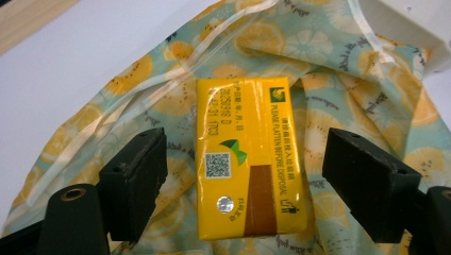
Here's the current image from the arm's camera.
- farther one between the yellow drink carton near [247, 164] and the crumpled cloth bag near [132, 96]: The crumpled cloth bag
